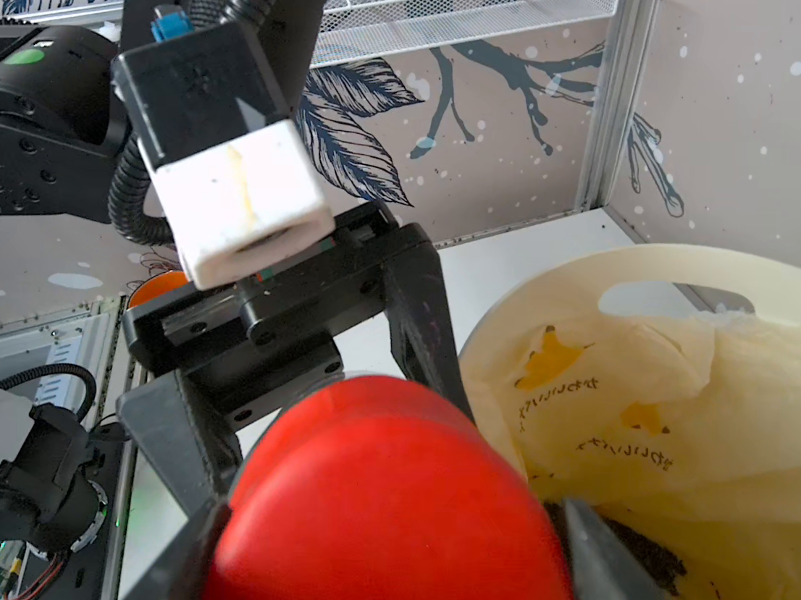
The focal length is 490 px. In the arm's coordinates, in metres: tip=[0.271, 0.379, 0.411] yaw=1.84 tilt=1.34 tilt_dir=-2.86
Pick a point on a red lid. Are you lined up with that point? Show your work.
Red lid: at (389, 569)
Spot straight below the gripper: (393, 525)
Offset right in the image ≈ -0.001 m
Offset up in the image ≈ -0.013 m
Image right, in the arm's axes = (cos(yaw), sin(yaw)) = (cos(1.84), sin(1.84)) = (-0.266, 0.964)
Image up, in the arm's axes = (-sin(yaw), cos(yaw)) = (-0.964, -0.266)
Move = offset right × image right + offset up × image up = -0.001 × (-0.266, 0.964) + (-0.013) × (-0.964, -0.266) = (0.013, 0.002) m
Target = tip + move = (0.271, 0.379) + (0.013, 0.002) = (0.284, 0.381) m
Length of the move = √(0.013² + 0.002²) = 0.013 m
Lined up (within 0.02 m)? 0.013 < 0.02, so yes
